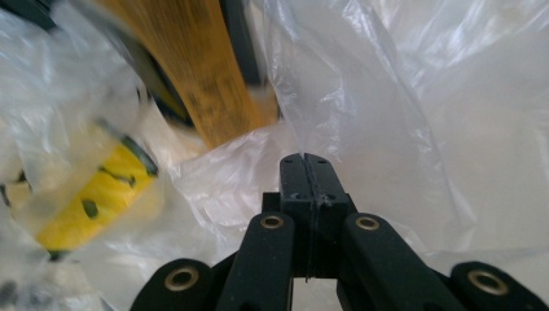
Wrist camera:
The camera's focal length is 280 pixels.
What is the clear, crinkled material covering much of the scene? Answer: It is thin, see-through plastic, like that of plastic bags.
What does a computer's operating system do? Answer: It manages the computer's hardware and lets other programs run on it.
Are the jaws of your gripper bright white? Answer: No, they're black.
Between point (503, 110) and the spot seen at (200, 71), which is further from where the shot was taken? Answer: Point (503, 110)
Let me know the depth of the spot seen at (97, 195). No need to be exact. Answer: 150 mm
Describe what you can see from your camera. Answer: My black gripper is at the bottom with its jaws closed, in front of crumpled clear plastic. To the left is something bright yellow with dark markings, partly behind the plastic. Near the top is a blurry orange-brown item with dark print, next to some dark objects.
